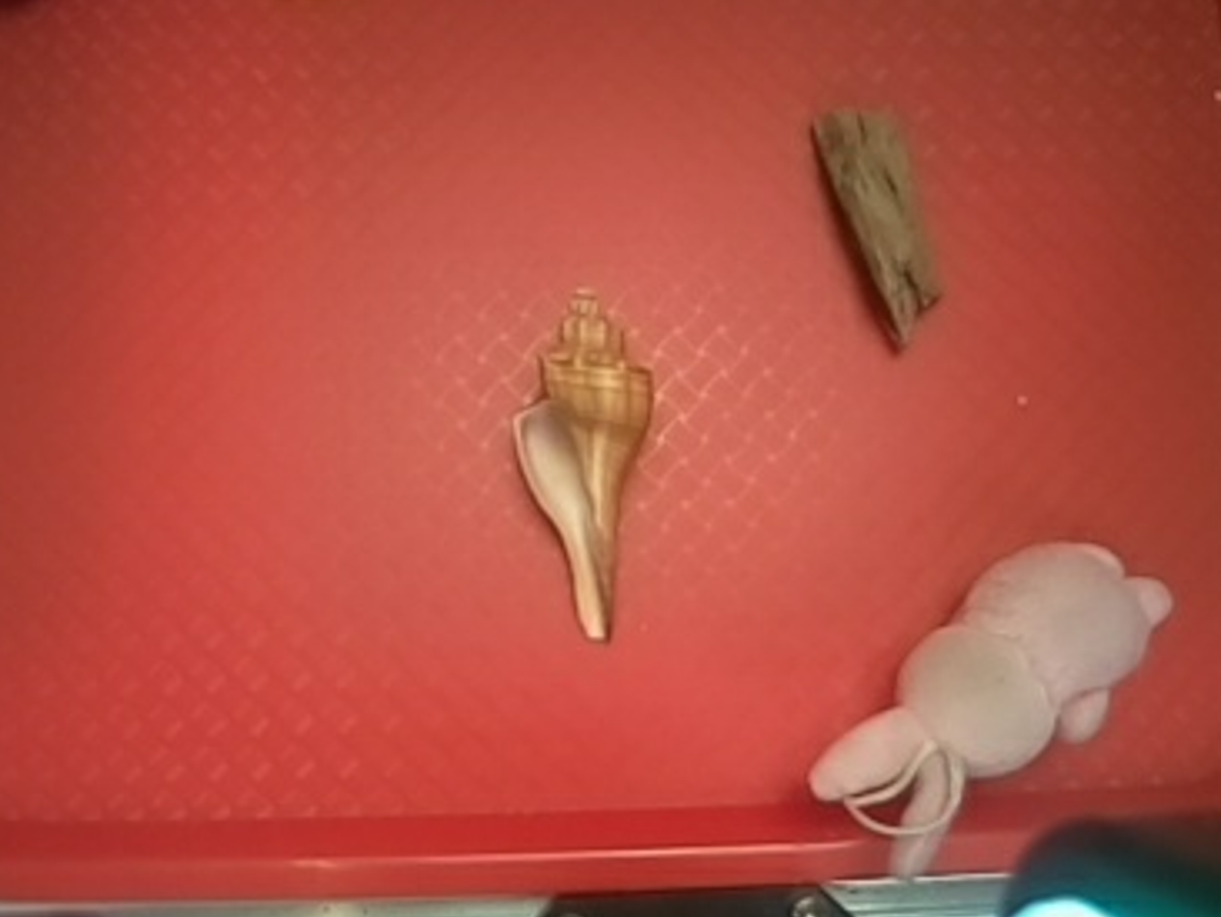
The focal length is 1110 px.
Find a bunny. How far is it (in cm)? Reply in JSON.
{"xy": [1052, 628], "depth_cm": 25.3}
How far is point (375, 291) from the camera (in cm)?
29.0
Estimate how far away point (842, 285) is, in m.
0.293
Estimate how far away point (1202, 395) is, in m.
0.293
